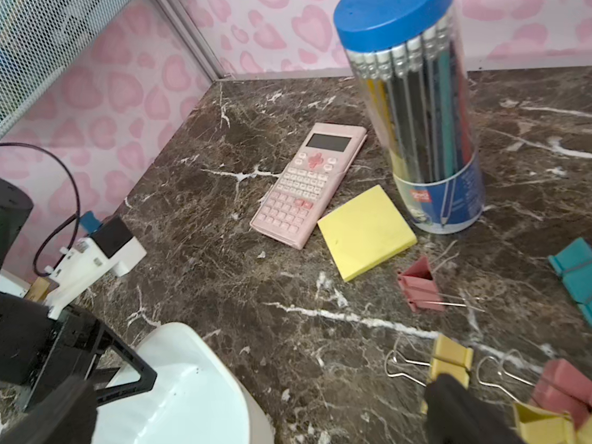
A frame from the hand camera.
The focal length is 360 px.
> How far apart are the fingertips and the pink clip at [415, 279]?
It's 0.212 m.
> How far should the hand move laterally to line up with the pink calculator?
Should be 0.045 m right.
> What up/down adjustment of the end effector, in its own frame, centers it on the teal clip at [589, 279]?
The gripper should go 0.068 m down.
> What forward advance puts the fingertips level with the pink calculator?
About 0.306 m along the axis.
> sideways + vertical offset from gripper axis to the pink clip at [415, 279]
Move the gripper 0.120 m right and 0.086 m down.
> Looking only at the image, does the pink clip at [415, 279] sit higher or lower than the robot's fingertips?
The pink clip at [415, 279] is higher in the image.
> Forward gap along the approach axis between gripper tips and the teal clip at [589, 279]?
That'd be 0.131 m.
